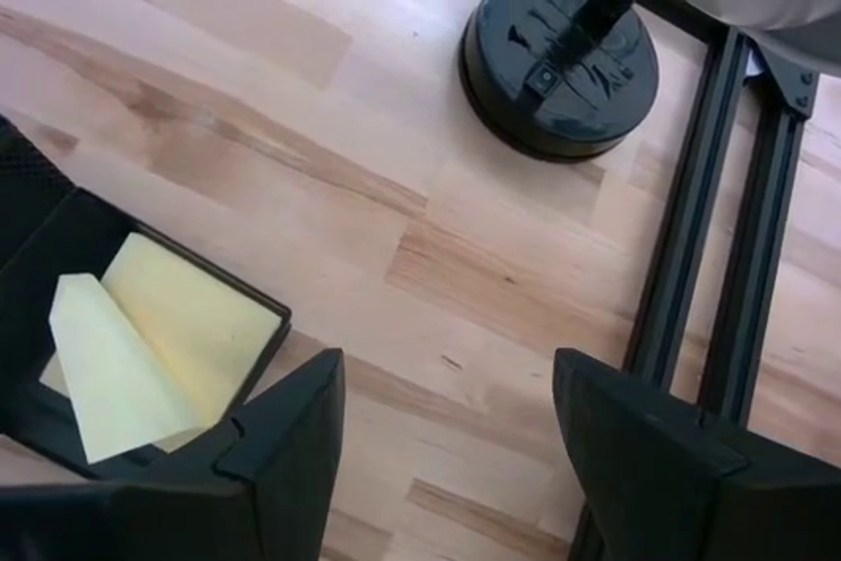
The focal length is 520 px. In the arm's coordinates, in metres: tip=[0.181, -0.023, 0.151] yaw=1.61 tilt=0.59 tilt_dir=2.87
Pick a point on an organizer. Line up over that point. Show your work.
Organizer: at (10, 228)
Spot straight below the gripper: (368, 380)
Offset right in the image ≈ -0.142 m
Offset up in the image ≈ 0.053 m
Image right, in the arm's axes = (cos(yaw), sin(yaw)) = (cos(1.61), sin(1.61)) = (-0.039, 0.999)
Image up, in the arm's axes = (-sin(yaw), cos(yaw)) = (-0.999, -0.039)
Move = offset right × image right + offset up × image up = -0.142 × (-0.039, 0.999) + 0.053 × (-0.999, -0.039) = (-0.047, -0.144) m
Target = tip + move = (0.181, -0.023) + (-0.047, -0.144) = (0.134, -0.167) m
Length of the move = √((-0.047)² + (-0.144)²) = 0.151 m
Lined up to begin with (within 0.02 m)? 0.151 ≥ 0.02, so no
